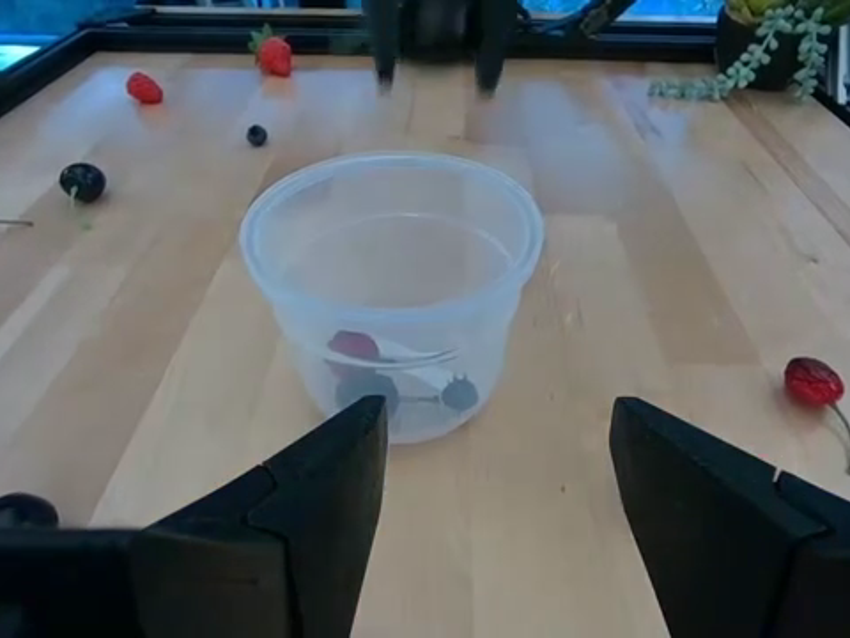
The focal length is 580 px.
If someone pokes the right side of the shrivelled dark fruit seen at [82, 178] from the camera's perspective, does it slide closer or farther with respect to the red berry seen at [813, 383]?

farther

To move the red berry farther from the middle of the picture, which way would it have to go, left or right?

right

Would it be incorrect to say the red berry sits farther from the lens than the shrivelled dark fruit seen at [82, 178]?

yes

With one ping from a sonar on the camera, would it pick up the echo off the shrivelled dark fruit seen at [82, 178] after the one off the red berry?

yes

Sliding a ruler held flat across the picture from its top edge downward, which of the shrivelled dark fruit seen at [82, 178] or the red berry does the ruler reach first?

the shrivelled dark fruit

